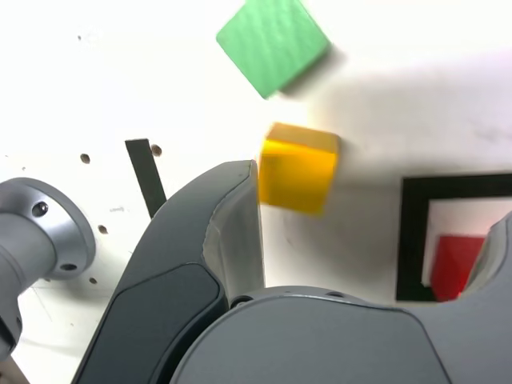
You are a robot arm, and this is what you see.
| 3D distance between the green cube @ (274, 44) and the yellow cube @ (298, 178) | 6.9 cm. |
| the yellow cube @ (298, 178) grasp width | 4.0 cm. |
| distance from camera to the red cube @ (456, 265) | 18.3 cm. |
